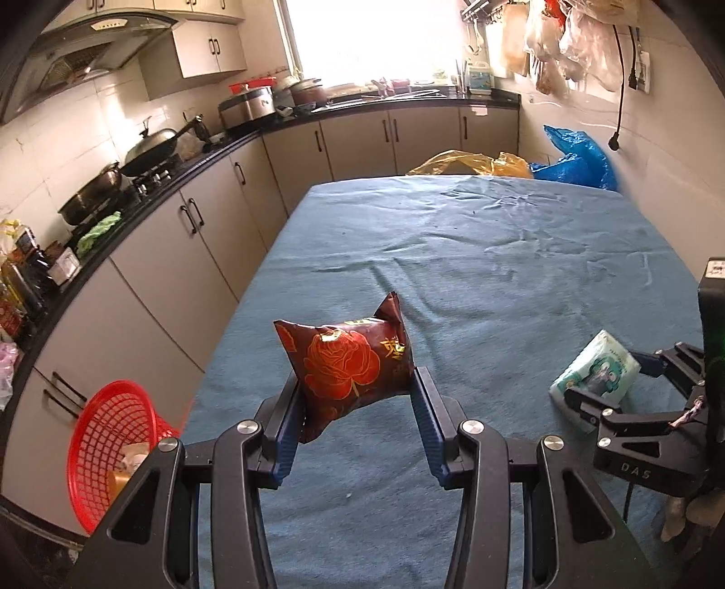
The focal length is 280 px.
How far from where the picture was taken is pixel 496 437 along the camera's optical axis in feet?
0.222

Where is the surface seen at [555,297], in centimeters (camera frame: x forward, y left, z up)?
(24.0, -20.5, 0.2)

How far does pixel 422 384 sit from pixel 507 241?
0.291 meters

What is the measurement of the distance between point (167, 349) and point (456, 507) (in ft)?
3.185

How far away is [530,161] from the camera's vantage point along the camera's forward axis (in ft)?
3.662

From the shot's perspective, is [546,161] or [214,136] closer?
[546,161]

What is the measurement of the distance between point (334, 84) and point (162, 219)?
1583 millimetres

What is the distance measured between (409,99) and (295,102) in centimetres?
81.6

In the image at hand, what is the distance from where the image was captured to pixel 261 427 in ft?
0.244

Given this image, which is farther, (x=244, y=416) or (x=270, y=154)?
(x=270, y=154)

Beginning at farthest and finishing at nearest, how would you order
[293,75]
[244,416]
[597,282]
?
[293,75]
[597,282]
[244,416]

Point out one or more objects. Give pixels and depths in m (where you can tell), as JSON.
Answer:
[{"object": "blue bag", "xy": [576, 159], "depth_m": 0.552}, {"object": "red mesh basket", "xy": [104, 435]}, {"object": "dark red snack packet", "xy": [351, 367], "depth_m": 0.098}, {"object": "yellow bag", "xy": [471, 164], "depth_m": 0.828}, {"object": "blue cloth", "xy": [521, 281], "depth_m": 0.264}]

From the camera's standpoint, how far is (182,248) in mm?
865

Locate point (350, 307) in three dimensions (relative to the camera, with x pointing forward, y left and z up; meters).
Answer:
(0.276, 0.010, -0.008)

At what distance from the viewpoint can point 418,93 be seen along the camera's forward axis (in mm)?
1289

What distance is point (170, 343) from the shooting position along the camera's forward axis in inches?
31.43

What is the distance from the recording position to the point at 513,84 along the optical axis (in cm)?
100.9

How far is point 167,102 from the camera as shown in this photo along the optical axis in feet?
3.568
